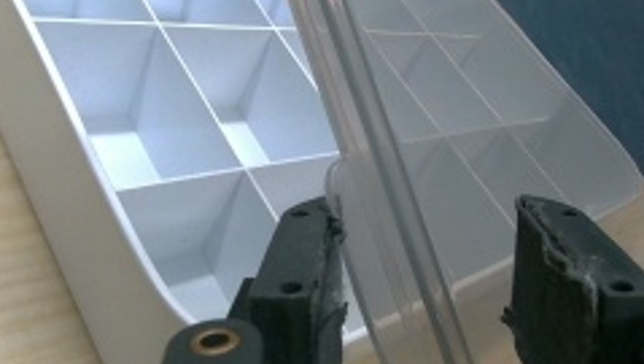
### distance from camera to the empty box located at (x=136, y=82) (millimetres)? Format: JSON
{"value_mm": 270}

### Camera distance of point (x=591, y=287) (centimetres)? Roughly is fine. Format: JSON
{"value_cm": 7}

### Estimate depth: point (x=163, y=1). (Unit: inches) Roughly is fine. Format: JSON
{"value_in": 13}

